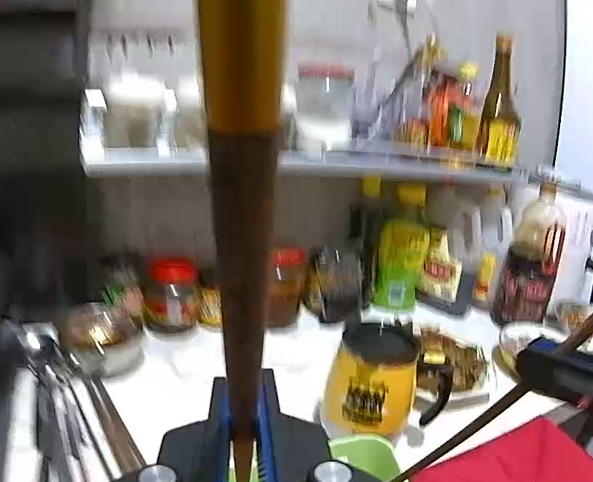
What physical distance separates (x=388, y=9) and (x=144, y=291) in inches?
25.62

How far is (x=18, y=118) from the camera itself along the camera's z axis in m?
0.53

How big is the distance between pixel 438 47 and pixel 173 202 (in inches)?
20.46

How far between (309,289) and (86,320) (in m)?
0.40

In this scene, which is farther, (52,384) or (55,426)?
(52,384)

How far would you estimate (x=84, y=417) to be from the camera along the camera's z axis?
1.506 ft

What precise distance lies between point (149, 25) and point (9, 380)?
53.7cm

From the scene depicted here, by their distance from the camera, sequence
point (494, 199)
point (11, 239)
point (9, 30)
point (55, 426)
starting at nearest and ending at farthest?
point (55, 426) → point (9, 30) → point (11, 239) → point (494, 199)

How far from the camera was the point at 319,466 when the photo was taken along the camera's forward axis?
2.94 inches

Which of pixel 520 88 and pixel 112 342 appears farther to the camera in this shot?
pixel 520 88

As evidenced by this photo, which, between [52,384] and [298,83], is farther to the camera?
[298,83]

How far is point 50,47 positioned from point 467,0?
2.593 feet

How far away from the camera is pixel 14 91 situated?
50.2 centimetres

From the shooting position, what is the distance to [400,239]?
0.82 m

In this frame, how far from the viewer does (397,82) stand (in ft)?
2.21

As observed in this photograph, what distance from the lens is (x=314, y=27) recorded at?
69.3 centimetres

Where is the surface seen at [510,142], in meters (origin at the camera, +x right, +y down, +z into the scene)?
(0.416, -0.195, 0.784)

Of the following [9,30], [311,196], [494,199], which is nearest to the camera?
[9,30]

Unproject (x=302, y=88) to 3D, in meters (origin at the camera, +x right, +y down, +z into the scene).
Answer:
(0.013, -0.224, 0.637)

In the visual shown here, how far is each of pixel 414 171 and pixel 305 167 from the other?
7.89 inches

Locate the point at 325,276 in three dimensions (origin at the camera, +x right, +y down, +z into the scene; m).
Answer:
(0.050, 0.060, 0.769)

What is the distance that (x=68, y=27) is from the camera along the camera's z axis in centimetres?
50.6

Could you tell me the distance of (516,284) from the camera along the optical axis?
2.610 ft
